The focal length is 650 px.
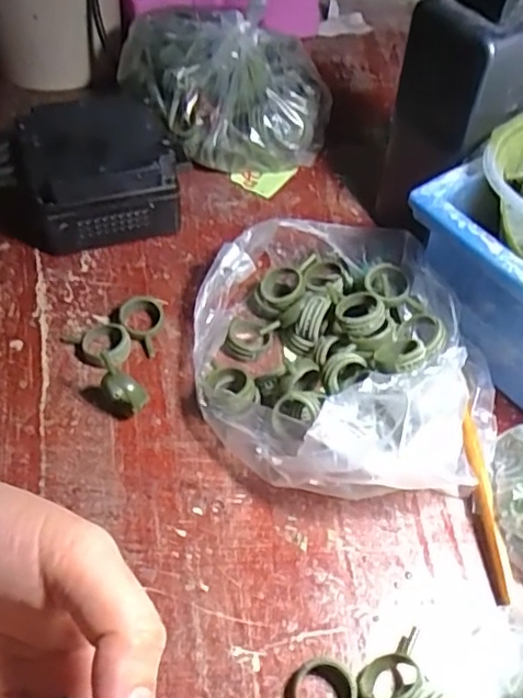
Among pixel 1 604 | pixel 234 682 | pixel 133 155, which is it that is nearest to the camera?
pixel 1 604

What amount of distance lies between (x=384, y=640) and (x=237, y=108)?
31.6cm

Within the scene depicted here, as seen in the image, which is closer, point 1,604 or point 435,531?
point 1,604

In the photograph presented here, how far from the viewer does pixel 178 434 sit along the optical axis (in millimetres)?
307

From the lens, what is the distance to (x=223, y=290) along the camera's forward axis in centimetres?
34.1

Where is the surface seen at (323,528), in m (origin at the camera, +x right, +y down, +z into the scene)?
(0.027, 0.078, 0.279)

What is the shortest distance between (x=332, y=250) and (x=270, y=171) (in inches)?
3.91

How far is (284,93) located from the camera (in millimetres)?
409

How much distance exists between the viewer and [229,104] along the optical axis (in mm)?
414

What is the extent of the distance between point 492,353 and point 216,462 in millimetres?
144

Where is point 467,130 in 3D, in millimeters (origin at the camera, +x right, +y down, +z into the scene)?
(100, -105, 316)

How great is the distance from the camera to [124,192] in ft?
1.162

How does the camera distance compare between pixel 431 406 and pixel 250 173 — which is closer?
pixel 431 406

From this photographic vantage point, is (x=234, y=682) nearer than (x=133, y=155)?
Yes

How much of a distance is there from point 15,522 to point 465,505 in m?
0.190

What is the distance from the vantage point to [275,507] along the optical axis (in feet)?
0.933

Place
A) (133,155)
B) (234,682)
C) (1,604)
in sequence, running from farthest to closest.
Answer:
(133,155) → (234,682) → (1,604)

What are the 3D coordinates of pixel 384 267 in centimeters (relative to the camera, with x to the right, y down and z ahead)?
(6.3, -4.1, 33.1)

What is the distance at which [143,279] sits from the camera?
1.209 feet

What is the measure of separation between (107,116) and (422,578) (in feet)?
0.970

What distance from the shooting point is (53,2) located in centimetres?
42.4

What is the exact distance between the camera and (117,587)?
0.613 ft

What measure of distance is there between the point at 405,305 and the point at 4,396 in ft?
0.659
